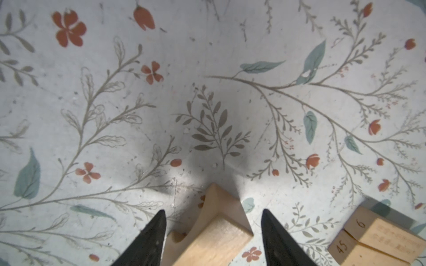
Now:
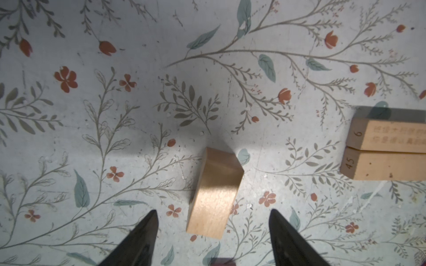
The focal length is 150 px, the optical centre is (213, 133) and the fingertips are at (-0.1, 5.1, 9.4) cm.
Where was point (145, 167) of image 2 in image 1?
[132, 179]
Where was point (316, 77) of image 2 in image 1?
[347, 156]
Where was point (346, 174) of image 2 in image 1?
[332, 254]
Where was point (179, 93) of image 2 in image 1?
[209, 112]
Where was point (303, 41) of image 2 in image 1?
[352, 117]
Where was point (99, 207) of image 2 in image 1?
[48, 205]
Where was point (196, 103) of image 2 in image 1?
[223, 131]
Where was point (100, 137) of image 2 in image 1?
[87, 121]
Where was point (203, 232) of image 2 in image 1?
out of view
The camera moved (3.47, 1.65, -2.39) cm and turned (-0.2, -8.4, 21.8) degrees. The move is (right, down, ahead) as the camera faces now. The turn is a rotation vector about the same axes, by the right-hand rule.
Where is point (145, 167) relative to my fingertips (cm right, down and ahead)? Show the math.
Same point in image 1: (132, 179)
Lens distortion: small
Corrected for the turn = (132, 179) rotated by (0.2, 8.4, -21.8) degrees = (179, 197)
Shift in x = 179 - 145 = 34 px
Pixels from centre = 179 - 213 = -34 px
Depth = (focal length · move right - pixels from centre · move ahead) / shift = (150 · 3.47 - (-34) · (-2.39)) / 34 = (520.5 - 81.26) / 34 = 439.24 / 34 = 12.9 cm
Right of the camera = (x - centre x) · depth / focal length = (145 - 213) · 12.9 / 150 = -5.8 cm
Down from the camera = (y - centre y) · depth / focal length = (167 - 133) · 12.9 / 150 = 2.9 cm
From the fingertips = (right, down, depth) - fingertips = (-5.8, 2.9, 12.9) - (-0.1, 5.1, 9.4) = (-5.7, -2.2, 3.5) cm
Between the fingers? no
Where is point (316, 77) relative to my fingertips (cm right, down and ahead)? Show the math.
Same point in image 1: (347, 156)
Lens distortion: small
Corrected for the turn = (347, 156) rotated by (0.2, 8.4, -21.8) degrees = (391, 95)
Shift in x = 391 - 316 = 75 px
Pixels from centre = 391 - 213 = 178 px
Depth = (focal length · move right - pixels from centre · move ahead) / shift = (150 · 3.47 - 178 · (-2.39)) / 75 = (520.5 - (-425.42)) / 75 = 945.92 / 75 = 12.6 cm
Right of the camera ≈ 8.7 cm
Down from the camera ≈ -4.4 cm
From the fingertips = (right, down, depth) - fingertips = (8.7, -4.4, 12.6) - (-0.1, 5.1, 9.4) = (8.8, -9.5, 3.2) cm
Between the fingers? no
